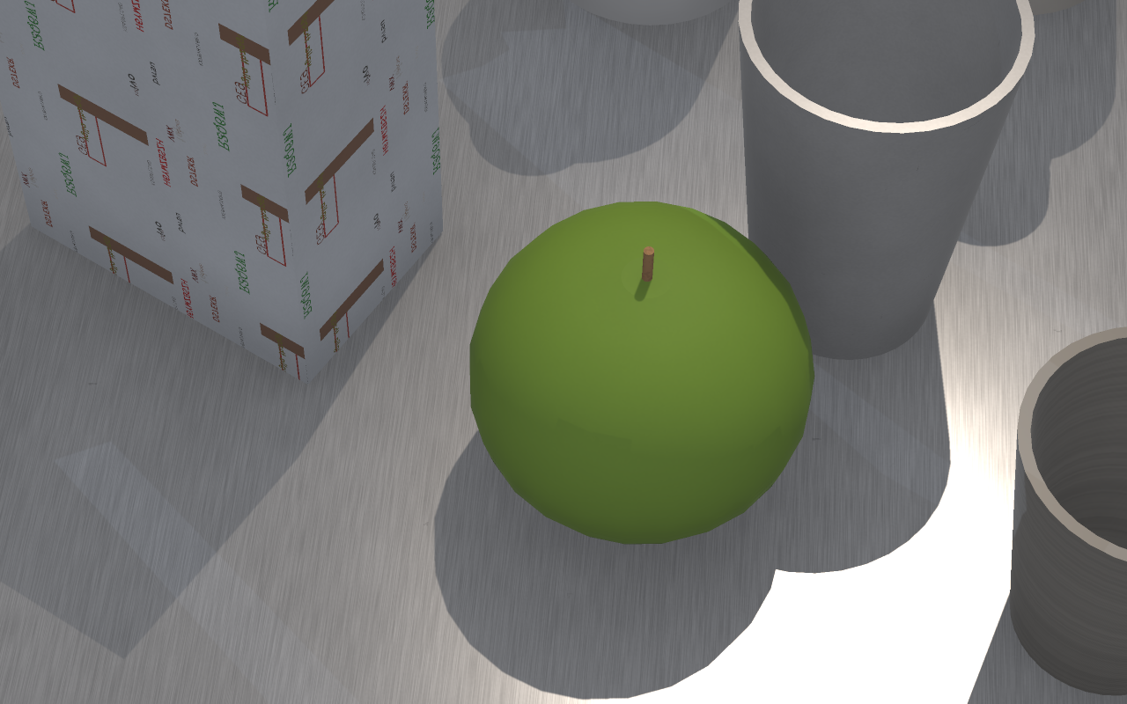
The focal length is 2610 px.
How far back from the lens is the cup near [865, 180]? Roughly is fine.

0.62 metres.

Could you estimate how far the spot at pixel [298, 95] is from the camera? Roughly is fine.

0.60 metres.

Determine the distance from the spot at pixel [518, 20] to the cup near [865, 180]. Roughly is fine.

0.17 metres.

